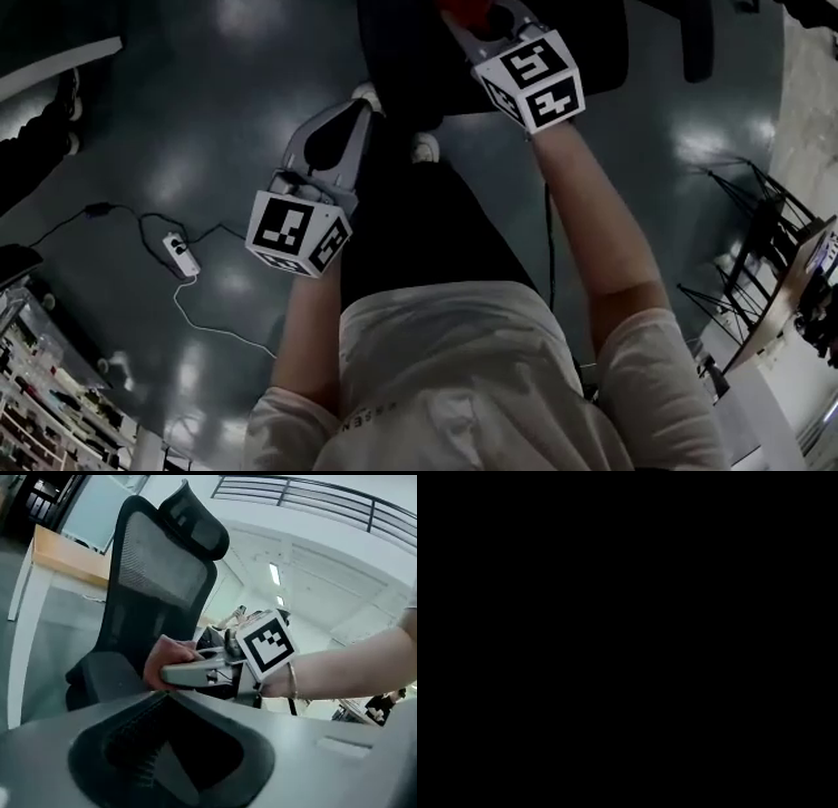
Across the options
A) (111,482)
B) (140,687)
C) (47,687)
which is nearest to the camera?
(140,687)

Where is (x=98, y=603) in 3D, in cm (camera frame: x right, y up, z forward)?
(-159.5, 52.4, 208.1)

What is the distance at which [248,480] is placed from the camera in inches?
101.76

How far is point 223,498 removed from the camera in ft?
9.35

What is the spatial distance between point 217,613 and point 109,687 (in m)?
6.08

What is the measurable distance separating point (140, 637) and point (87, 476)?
2.94 m

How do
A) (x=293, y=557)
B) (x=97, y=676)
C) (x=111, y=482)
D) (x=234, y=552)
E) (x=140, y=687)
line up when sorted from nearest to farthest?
(x=97, y=676), (x=140, y=687), (x=111, y=482), (x=293, y=557), (x=234, y=552)

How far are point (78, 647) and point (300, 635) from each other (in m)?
6.82

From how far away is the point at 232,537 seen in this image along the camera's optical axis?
3.88 meters

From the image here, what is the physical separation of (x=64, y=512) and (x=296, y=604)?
22.899 ft

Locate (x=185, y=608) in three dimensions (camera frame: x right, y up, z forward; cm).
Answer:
(-8.6, 12.9, 64.1)

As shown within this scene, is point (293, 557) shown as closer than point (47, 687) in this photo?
No

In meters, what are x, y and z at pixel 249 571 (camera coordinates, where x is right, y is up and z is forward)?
(1.484, 2.375, 5.614)

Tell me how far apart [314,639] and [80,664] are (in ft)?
23.13

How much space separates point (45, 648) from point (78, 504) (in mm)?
2430

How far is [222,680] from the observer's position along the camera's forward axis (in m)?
0.23

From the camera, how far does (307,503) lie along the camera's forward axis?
2.19m

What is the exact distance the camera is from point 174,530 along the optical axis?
1.454ft

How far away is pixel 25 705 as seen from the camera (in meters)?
0.49

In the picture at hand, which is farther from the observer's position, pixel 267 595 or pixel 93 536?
pixel 267 595

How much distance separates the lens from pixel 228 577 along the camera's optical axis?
5.63 meters

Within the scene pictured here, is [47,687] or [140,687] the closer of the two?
[140,687]

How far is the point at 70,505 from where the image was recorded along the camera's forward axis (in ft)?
4.72
